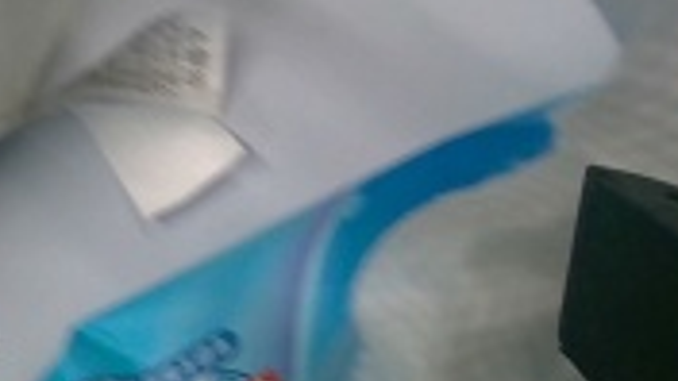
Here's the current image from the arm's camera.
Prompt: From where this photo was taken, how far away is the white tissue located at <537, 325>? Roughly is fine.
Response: 14 cm

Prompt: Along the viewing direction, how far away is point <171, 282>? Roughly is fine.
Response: 17 cm

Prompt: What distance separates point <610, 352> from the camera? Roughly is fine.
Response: 10 cm

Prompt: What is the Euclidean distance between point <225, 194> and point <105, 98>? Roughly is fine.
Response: 5 cm

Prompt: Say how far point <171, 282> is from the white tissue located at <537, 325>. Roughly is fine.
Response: 7 cm

